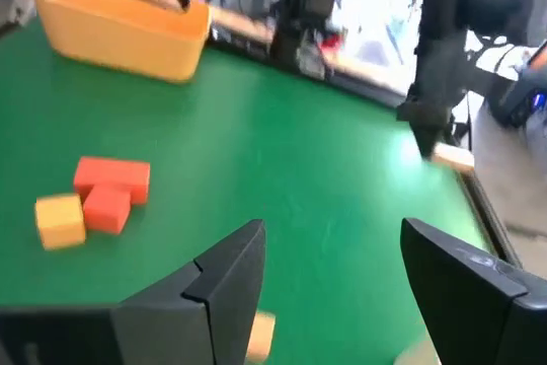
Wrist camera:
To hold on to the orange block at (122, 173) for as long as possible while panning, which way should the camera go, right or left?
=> Left.
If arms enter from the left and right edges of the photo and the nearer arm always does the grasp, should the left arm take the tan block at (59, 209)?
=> Yes.
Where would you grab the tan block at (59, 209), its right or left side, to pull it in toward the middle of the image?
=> Right.
